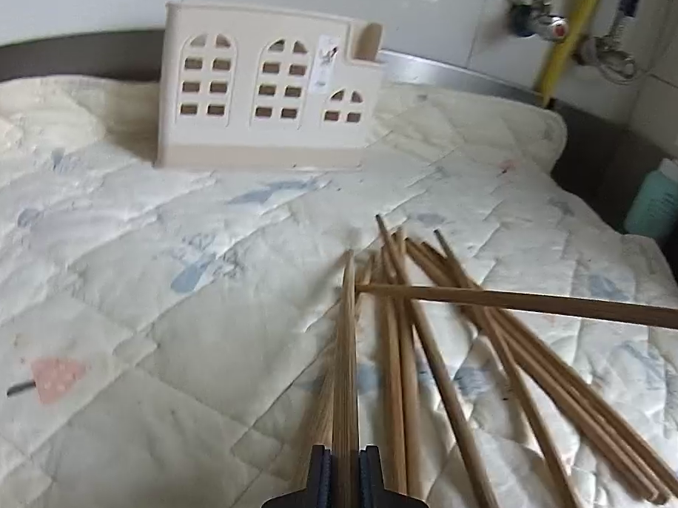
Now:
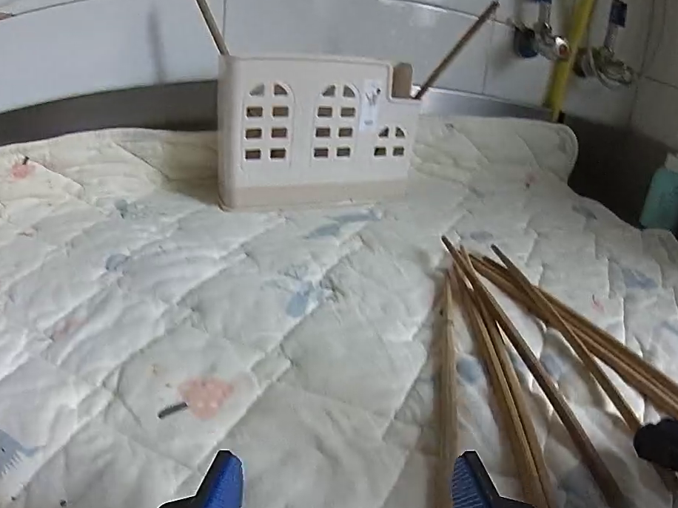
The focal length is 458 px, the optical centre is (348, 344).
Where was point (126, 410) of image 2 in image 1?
out of view
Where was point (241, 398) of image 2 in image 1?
[91, 383]
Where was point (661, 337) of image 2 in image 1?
[618, 360]
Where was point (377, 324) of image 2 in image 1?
[267, 310]
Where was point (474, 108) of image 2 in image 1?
[455, 82]
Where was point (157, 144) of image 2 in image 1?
[101, 94]
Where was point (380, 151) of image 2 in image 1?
[332, 116]
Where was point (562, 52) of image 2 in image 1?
[559, 33]
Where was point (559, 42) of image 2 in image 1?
[557, 22]
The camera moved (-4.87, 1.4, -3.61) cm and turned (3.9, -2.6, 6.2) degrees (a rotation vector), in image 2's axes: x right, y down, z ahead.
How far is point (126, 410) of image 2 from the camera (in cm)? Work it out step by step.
In image 1: out of view, so can't triangulate
Estimated depth ≈ 19.7 cm
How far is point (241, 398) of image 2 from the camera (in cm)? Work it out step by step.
In image 1: (91, 383)
Lens distortion: too large to triangulate
Estimated depth ≈ 21.2 cm
